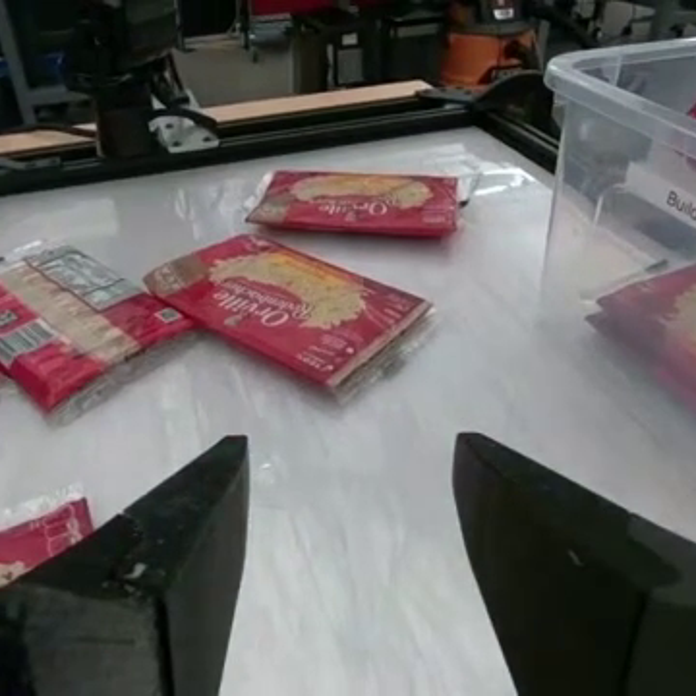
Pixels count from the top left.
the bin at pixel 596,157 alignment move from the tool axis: right 13.5 centimeters and up 3.8 centimeters
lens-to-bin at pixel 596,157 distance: 29.4 centimeters
